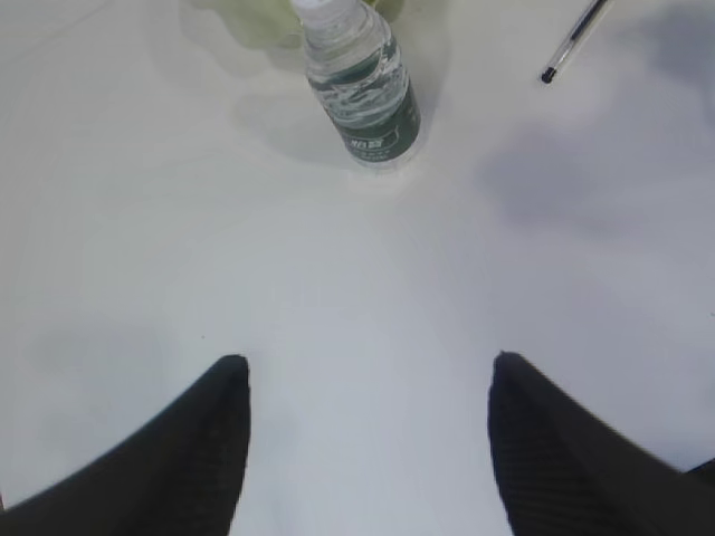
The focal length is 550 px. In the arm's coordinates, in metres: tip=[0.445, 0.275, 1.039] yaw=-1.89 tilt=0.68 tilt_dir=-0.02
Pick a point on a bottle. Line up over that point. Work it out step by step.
Bottle: pixel (359, 78)
Going straight down, the gripper lands at: (455, 403)
Error right in the picture ≈ -0.038 m
Error up in the picture ≈ 0.174 m
Picture right, in the arm's axes = (cos(yaw), sin(yaw)) = (cos(-1.89), sin(-1.89)) = (-0.314, -0.949)
Picture up, in the arm's axes = (-sin(yaw), cos(yaw)) = (0.949, -0.314)
Move = error right · picture right + error up · picture up = -0.038 · (-0.314, -0.949) + 0.174 · (0.949, -0.314) = (0.177, -0.019) m
Target = tip + move = (0.445, 0.275) + (0.177, -0.019) = (0.622, 0.256) m
Distance to move = √(0.177² + (-0.019)²) = 0.178 m
Lined up already (within 0.02 m)? 0.178 ≥ 0.02, so no
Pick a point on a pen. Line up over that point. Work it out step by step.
Pen: pixel (589, 17)
Going straight down, the gripper lands at: (455, 403)
Error right in the picture ≈ 0.110 m
Error up in the picture ≈ 0.282 m
Picture right, in the arm's axes = (cos(yaw), sin(yaw)) = (cos(-1.89), sin(-1.89)) = (-0.314, -0.949)
Picture up, in the arm's axes = (-sin(yaw), cos(yaw)) = (0.949, -0.314)
Move = error right · picture right + error up · picture up = 0.110 · (-0.314, -0.949) + 0.282 · (0.949, -0.314) = (0.233, -0.193) m
Target = tip + move = (0.445, 0.275) + (0.233, -0.193) = (0.678, 0.082) m
Distance to move = √(0.233² + (-0.193)²) = 0.303 m
Lined up already (within 0.02 m)? 0.303 ≥ 0.02, so no
